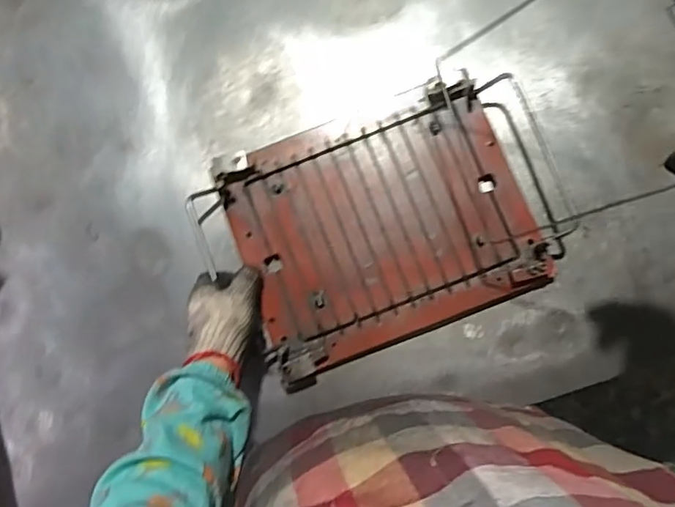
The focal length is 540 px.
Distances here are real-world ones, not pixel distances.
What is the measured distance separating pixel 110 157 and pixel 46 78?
12.6cm

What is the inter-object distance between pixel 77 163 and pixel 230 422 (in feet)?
1.191

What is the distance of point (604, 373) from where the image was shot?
1.862 ft

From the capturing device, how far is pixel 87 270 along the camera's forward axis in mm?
610

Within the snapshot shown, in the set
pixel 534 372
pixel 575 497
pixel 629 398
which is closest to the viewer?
pixel 575 497

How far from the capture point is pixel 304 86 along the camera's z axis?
626mm

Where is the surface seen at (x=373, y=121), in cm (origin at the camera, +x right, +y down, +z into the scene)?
(4.0, -14.6, 60.3)

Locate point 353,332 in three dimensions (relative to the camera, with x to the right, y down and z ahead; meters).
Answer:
(0.017, 0.084, 0.574)

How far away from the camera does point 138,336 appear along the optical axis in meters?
0.606

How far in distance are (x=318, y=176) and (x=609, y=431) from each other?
102.6cm

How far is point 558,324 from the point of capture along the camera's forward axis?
22.66 inches

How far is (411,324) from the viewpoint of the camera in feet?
1.879

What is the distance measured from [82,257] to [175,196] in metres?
0.124

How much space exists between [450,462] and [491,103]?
43.7 cm

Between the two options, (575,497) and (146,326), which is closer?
(575,497)

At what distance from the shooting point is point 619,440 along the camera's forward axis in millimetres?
1229

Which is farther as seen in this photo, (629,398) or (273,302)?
(629,398)

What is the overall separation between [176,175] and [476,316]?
1.207ft

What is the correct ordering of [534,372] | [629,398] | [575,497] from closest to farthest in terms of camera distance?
[575,497], [534,372], [629,398]

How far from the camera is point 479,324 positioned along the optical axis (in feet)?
1.907

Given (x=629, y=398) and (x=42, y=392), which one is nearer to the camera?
(x=42, y=392)

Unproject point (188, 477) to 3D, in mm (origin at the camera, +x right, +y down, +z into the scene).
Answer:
(-107, 160, 390)

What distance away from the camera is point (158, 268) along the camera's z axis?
1.999 feet
